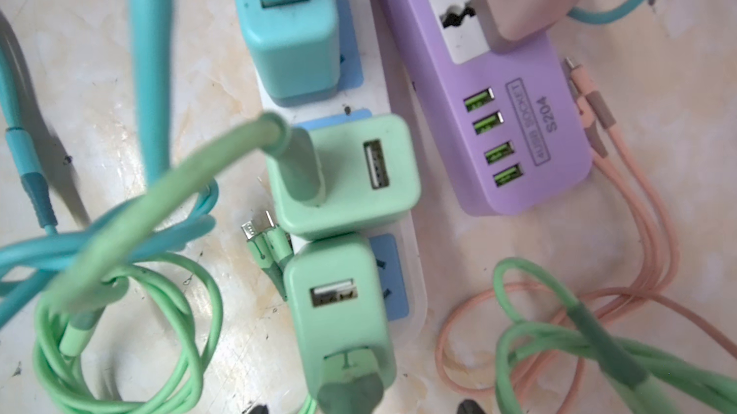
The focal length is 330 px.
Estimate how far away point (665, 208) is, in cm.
17.2
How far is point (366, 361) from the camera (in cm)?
8.8
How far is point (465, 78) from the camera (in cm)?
13.2
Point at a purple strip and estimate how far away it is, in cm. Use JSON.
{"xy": [492, 130], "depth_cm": 13.4}
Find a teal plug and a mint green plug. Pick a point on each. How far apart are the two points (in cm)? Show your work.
Teal plug: at (286, 38), depth ≈ 8.8 cm
Mint green plug: at (338, 299), depth ≈ 9.3 cm
Offset in the image plane ≈ 6.7 cm
Depth offset = 9.3 - 8.8 = 0.5 cm
Straight-line distance = √(offset in the image plane² + depth offset²) = √(6.7² + 0.5²) = 6.7 cm
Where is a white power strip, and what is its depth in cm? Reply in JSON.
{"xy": [377, 94], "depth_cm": 13.2}
